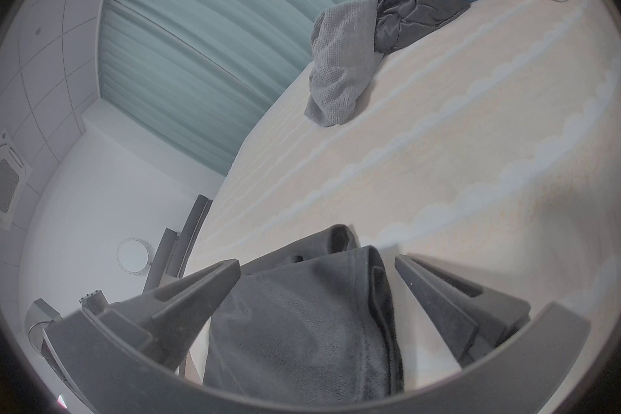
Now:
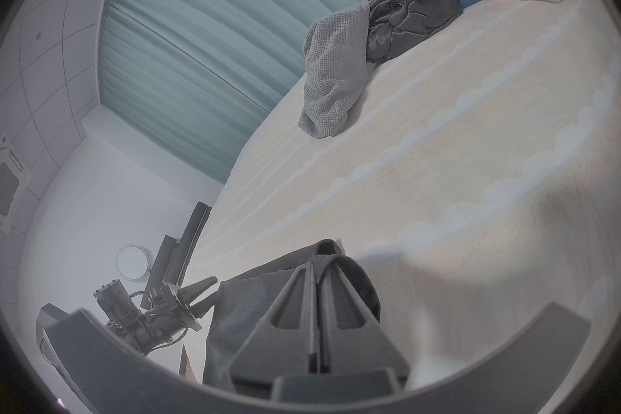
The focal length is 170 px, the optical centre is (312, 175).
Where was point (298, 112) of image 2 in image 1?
[304, 102]
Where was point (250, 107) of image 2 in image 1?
[253, 98]
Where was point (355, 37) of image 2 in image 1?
[364, 26]
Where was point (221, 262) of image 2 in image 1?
[224, 253]
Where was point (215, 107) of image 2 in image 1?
[217, 99]
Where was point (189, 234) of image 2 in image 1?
[190, 227]
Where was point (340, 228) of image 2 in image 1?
[352, 213]
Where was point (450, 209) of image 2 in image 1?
[467, 189]
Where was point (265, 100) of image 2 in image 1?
[268, 92]
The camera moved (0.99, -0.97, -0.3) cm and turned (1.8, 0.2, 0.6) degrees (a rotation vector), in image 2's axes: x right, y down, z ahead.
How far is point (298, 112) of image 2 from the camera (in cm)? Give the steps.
In image 1: (304, 102)
Lens distortion: small
Without the rotation = (304, 102) rotated by (-1.8, -0.2, -0.6) degrees = (303, 108)
Parallax in x = 303 - 298 = 5 px, too small to triangulate
Depth by eye: about 49.3 cm
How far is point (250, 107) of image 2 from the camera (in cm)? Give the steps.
In image 1: (253, 98)
Lens distortion: too large to triangulate
Depth by eye: about 152.9 cm
